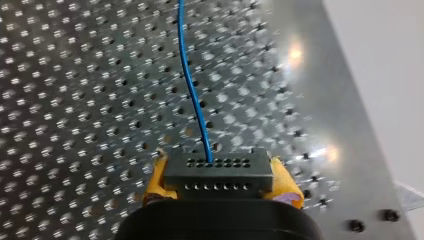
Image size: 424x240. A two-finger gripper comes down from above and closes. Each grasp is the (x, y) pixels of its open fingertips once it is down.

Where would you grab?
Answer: [[171, 75], [202, 68]]

